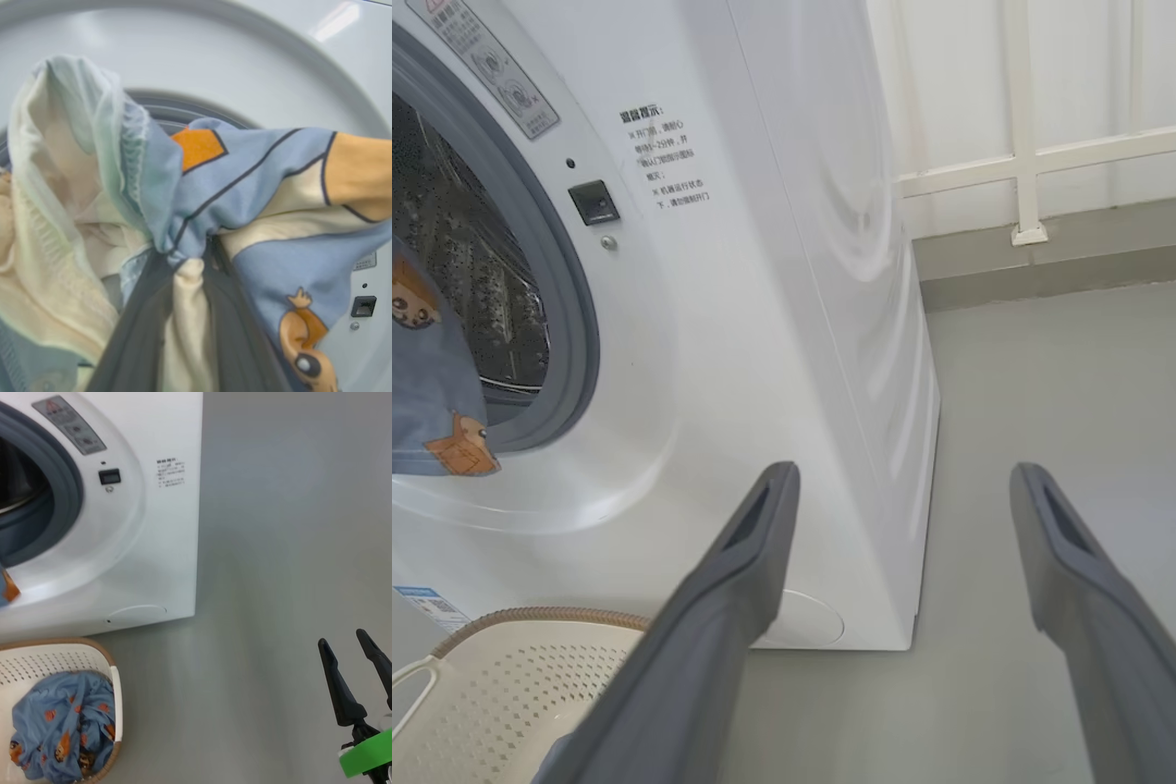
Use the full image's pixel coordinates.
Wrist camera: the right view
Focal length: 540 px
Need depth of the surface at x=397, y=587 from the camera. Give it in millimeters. 659 mm
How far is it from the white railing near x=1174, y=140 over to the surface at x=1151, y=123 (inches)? 2.2 in
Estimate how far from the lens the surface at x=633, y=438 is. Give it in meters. 0.423 m
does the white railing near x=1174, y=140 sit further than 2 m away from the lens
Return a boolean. False
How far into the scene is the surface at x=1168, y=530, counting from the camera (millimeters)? 499 mm
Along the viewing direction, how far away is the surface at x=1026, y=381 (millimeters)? 776 mm
